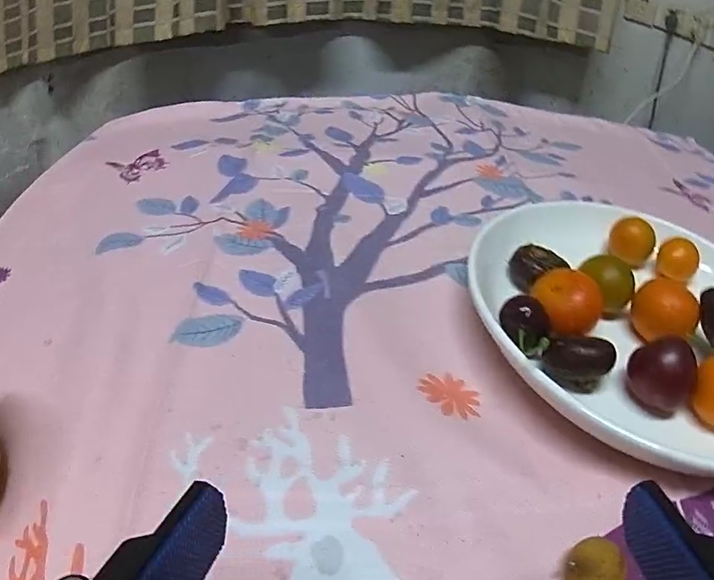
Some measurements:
Estimate the distance that separates the point at [90, 34] and the pink tree-and-deer printed tablecloth at [287, 449]. Reply in plain English. -> Straight line: 1082 mm.
What distance separates the wide white ceramic plate at [650, 449] from the camera? Reply in plain English. -> Somewhere near 169 mm.
Does this frame include the small yellow-brown round fruit? Reply YES or NO. -> YES
